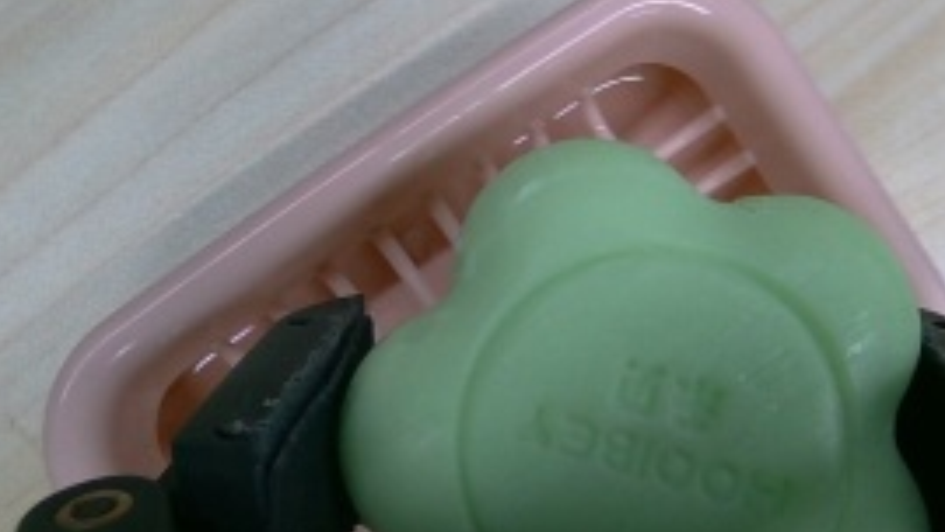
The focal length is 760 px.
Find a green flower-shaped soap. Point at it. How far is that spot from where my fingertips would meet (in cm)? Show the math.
Where the fingertips would meet: pixel (611, 351), depth ≈ 11.4 cm
Green flower-shaped soap: pixel (621, 446), depth ≈ 7.3 cm
Ahead = object depth − fingertip depth = 7.3 − 11.4 = -4.1 cm
Right of the fingertips ≈ -0.2 cm
Down from the fingertips ≈ 0.6 cm
Total distance = √(ahead² + right² + down²) = √((-4.1)² + (-0.2)² + 0.6²) = 4.1 cm
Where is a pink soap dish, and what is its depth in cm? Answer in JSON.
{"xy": [663, 68], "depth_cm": 12.6}
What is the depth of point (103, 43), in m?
0.133
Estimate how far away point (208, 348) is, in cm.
11.8
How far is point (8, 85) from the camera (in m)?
0.131
